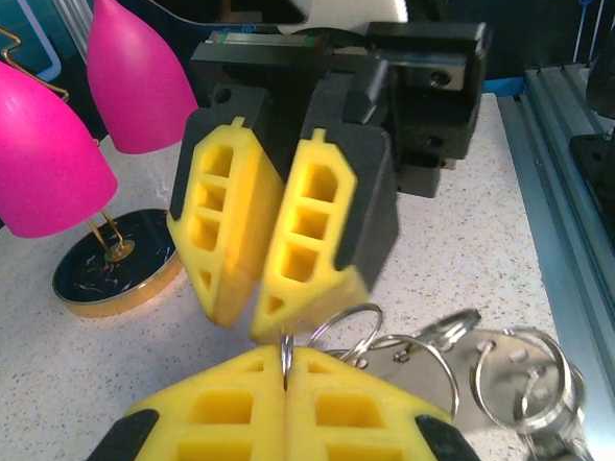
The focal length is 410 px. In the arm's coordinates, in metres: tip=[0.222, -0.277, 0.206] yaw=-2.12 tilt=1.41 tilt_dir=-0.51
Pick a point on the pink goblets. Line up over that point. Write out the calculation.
Pink goblets: at (9, 150)
Spot straight below the gripper: below the image
Gap right in the image ≈ -0.172 m
Gap up in the image ≈ 0.167 m
Image right, in the arm's axes = (cos(yaw), sin(yaw)) = (cos(-2.12), sin(-2.12)) = (-0.522, -0.853)
Image up, in the arm's axes = (-sin(yaw), cos(yaw)) = (0.853, -0.522)
Move = gap right · image right + gap up · image up = -0.172 · (-0.522, -0.853) + 0.167 · (0.853, -0.522) = (0.232, 0.060) m
Target = tip + move = (0.222, -0.277) + (0.232, 0.060) = (0.454, -0.217) m
Length of the move = √(0.232² + 0.060²) = 0.240 m
Lined up already (within 0.02 m)? 0.240 ≥ 0.02, so no
